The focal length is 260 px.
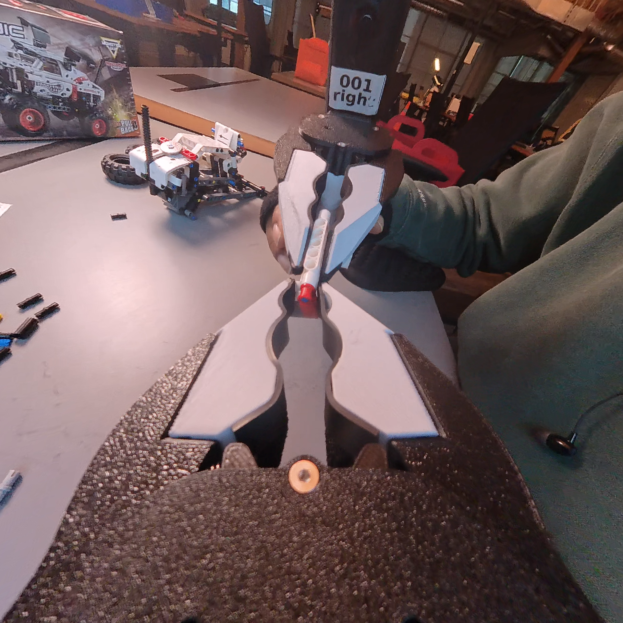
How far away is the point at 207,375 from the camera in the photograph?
3.13 inches

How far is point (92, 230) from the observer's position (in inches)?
11.46

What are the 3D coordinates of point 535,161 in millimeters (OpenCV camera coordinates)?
(270, -181, 315)

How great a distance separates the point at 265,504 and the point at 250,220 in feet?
1.309

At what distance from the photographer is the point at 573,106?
452.6 cm

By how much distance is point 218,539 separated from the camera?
0.044 metres

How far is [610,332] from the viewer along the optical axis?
17.6 centimetres

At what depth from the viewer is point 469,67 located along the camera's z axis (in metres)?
4.822

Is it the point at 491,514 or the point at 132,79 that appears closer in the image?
the point at 491,514

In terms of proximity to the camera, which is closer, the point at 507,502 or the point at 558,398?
the point at 507,502

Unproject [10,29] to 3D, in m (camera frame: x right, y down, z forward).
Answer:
(-0.369, -0.346, 0.320)

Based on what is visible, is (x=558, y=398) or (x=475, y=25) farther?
(x=475, y=25)

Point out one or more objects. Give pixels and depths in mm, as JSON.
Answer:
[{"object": "small white lego panel", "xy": [315, 249], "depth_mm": 139}, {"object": "grey table", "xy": [135, 286], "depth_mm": 254}, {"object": "loose black tyre", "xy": [118, 168], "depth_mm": 355}, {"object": "red connector", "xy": [306, 298], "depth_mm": 126}, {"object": "partly built white truck", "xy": [189, 172], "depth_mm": 321}]

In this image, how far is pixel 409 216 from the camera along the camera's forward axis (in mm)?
321

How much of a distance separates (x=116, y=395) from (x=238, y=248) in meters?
0.215

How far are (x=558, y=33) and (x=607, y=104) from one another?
7.156 metres

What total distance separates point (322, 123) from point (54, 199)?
334 mm

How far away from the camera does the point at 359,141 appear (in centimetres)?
19.1
